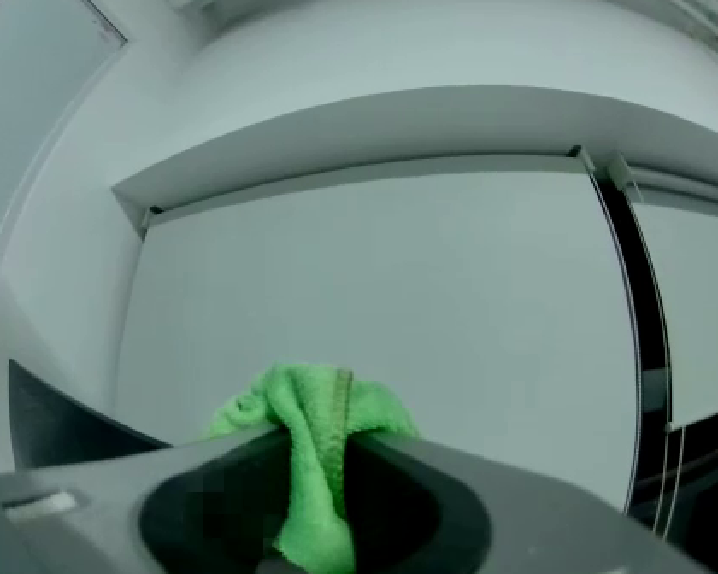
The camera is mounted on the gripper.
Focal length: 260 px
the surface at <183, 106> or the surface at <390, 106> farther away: The surface at <183, 106>
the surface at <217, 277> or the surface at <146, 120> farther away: The surface at <146, 120>
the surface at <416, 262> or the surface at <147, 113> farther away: The surface at <147, 113>
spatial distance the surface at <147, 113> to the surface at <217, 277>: 81.9 centimeters
